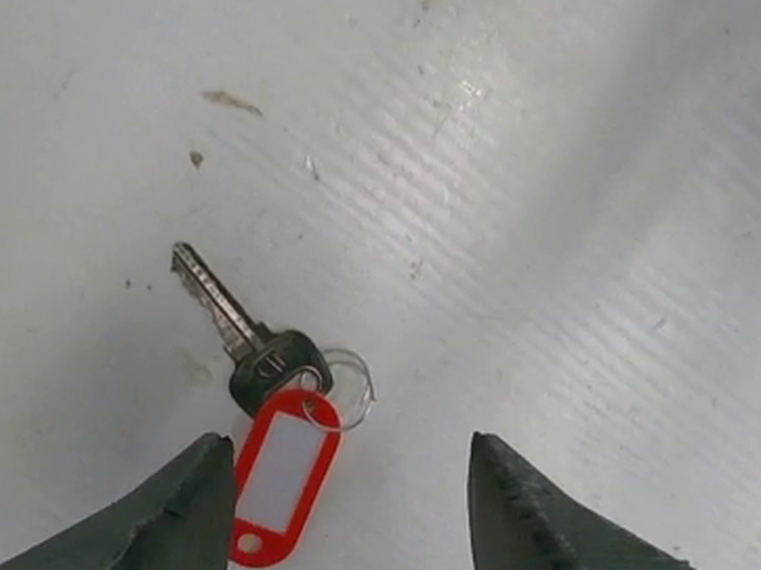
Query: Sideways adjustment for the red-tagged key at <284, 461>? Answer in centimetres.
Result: Close to 1.8 centimetres to the left.
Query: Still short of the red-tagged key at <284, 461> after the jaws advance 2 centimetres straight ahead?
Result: yes
